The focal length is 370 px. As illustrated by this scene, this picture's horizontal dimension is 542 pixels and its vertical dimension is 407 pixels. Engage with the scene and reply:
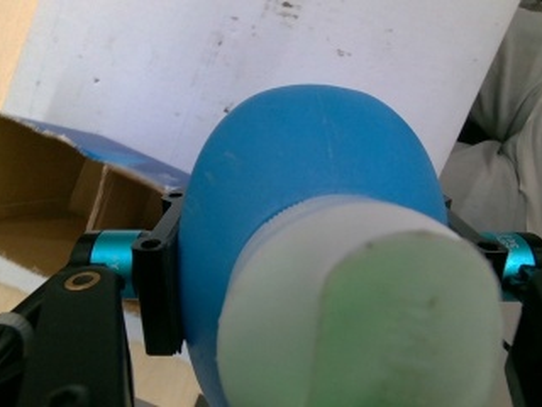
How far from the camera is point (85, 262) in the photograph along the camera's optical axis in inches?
3.34

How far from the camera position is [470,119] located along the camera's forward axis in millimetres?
619

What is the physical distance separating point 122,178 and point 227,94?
0.176m

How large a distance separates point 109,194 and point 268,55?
0.243 m

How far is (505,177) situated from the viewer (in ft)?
1.784

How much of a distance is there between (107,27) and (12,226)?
244mm

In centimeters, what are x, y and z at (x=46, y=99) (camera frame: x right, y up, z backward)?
(-26.3, 12.2, -42.6)

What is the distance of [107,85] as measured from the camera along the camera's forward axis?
0.424m

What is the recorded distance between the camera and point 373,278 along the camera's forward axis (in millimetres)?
50

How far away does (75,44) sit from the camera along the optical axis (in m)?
0.420

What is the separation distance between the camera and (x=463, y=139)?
646 millimetres

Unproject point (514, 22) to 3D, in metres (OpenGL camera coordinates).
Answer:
(0.353, 0.262, -0.530)

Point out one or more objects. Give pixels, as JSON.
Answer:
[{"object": "white cap", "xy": [359, 306]}]

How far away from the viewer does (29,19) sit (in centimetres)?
42.3

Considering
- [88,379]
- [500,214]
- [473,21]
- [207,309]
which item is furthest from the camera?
[500,214]

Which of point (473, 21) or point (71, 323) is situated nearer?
point (71, 323)

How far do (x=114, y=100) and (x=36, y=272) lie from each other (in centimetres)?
22.8

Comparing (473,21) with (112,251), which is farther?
(473,21)
